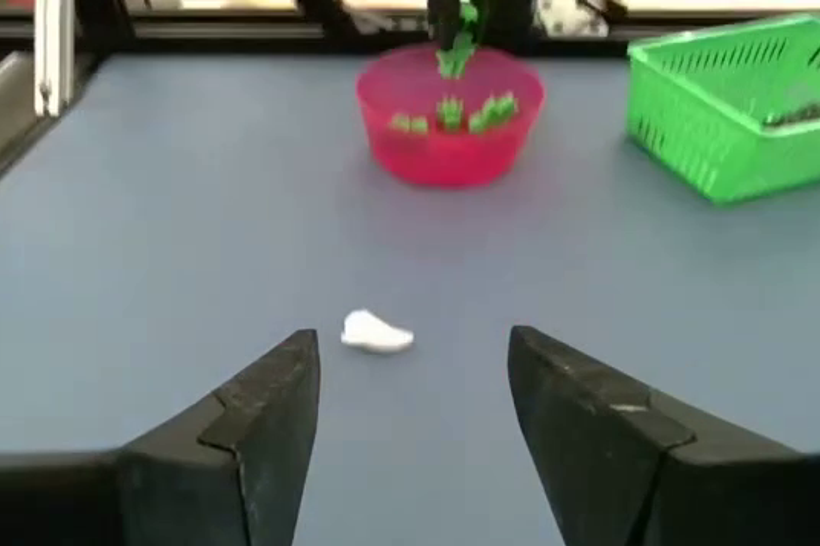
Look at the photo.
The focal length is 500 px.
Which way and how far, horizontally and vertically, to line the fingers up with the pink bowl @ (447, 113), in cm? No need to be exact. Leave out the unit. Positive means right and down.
(5, -4)

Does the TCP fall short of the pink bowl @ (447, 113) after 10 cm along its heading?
Yes

